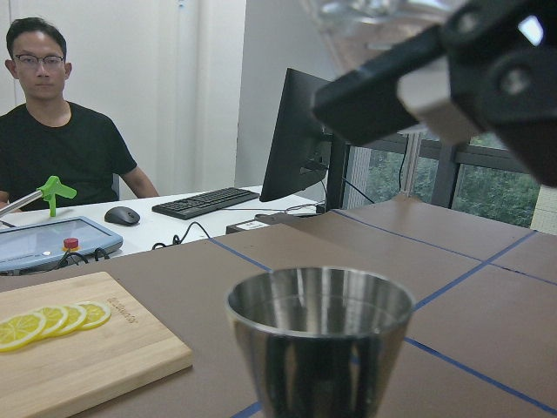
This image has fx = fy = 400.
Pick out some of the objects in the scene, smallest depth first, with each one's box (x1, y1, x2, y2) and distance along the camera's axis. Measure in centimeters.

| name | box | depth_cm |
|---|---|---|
| stainless steel cup | [227, 267, 413, 418] | 18.9 |
| wooden cutting board | [0, 273, 192, 418] | 37.4 |
| lemon slice | [0, 312, 47, 352] | 41.1 |
| lemon slice | [37, 305, 69, 340] | 44.0 |
| lemon slice | [50, 304, 87, 337] | 45.3 |
| lemon slice | [77, 301, 111, 330] | 46.7 |
| tablet device | [0, 217, 123, 275] | 85.8 |
| black computer monitor | [259, 68, 346, 209] | 111.1 |
| green plastic part | [37, 176, 77, 217] | 112.0 |
| black computer mouse | [104, 206, 140, 226] | 115.5 |
| black keyboard | [152, 187, 259, 219] | 132.4 |

